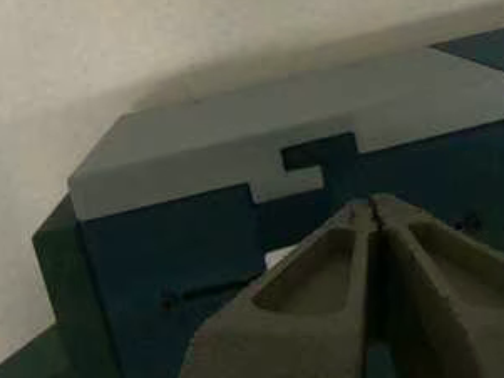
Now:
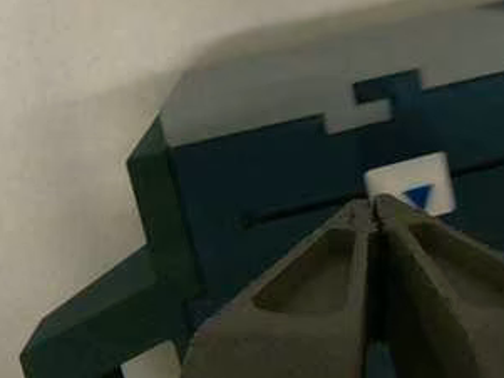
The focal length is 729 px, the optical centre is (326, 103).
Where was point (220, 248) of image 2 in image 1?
[138, 329]
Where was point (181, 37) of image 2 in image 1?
[119, 79]
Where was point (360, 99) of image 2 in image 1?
[288, 166]
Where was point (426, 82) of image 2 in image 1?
[362, 146]
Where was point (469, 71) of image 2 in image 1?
[410, 133]
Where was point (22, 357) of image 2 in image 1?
out of view
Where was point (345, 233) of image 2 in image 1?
on the gripper
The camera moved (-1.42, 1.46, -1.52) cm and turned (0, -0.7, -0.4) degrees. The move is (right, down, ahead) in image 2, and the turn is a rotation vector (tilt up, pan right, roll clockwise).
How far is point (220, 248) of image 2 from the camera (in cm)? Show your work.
In image 1: (138, 329)
Lens distortion: small
With the camera's turn undone = (138, 329) rotated by (0, 0.7, 0.4) degrees = (146, 327)
Disparity in y = 327 - 248 = 79 px
Pixels from centre = 327 - 103 = 224 px
Depth = (focal length * move down - pixels from centre * move ahead) / disparity = (729 * 1.46 - 224 * (-1.52)) / 79 = (1064.34 - (-340.48)) / 79 = 1404.82 / 79 = 17.8 cm
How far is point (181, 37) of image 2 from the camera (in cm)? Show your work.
In image 1: (119, 79)
Lens distortion: small
With the camera's turn undone = (119, 79) rotated by (0, 0.7, 0.4) degrees = (129, 78)
Disparity in x = 129 - 181 = -52 px
Pixels from centre = 129 - 326 = -197 px
Depth = (focal length * move right - pixels from centre * move ahead) / disparity = (729 * (-1.42) - (-197) * (-1.52)) / (-52) = (-1035.18 - 299.44) / (-52) = -1334.62 / (-52) = 25.7 cm
